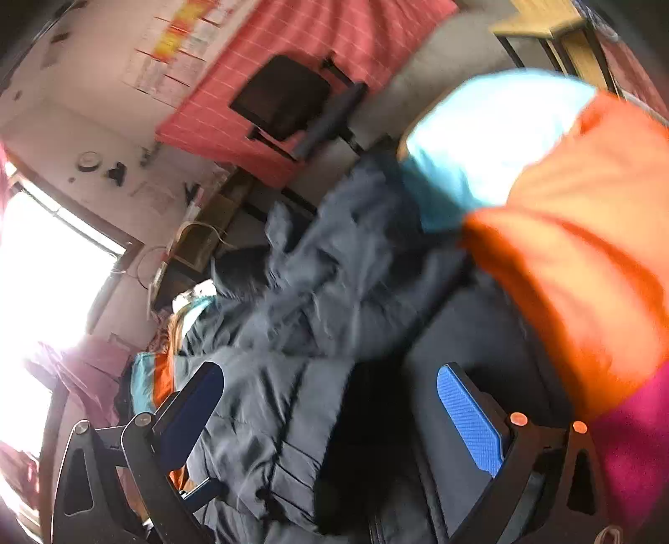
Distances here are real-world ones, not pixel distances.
Query: Any idea how far point (141, 135) is from point (128, 243)? Tell me briefly.
Result: From point (141, 135) to point (128, 243) it is 39.1 inches.
Query: closer to camera: point (128, 243) or point (141, 135)? Use a full sentence.
Result: In this photo, of point (128, 243) and point (141, 135), the one closer to the camera is point (128, 243).
Query: What's the distance from my viewpoint to point (401, 237)? Tell me briefly.
Result: The camera depth at point (401, 237) is 7.1 inches.
Query: Say which is nearer to the lens: point (190, 227) or point (446, 199). Use a full sentence.
Result: Of the two, point (190, 227) and point (446, 199), the one nearest the camera is point (446, 199).
Query: Distance of point (286, 179) from the lens? Tell me briefly.
Result: The camera sees point (286, 179) at a depth of 61.9 inches.
Query: What distance is there between point (286, 179) and point (208, 186)? Tell me briefly.
Result: The Euclidean distance from point (286, 179) to point (208, 186) measures 20.5 inches.
Query: Depth of point (208, 186) from the viewer? Tell me briefly.
Result: Looking through the camera, point (208, 186) is about 51.5 inches away.
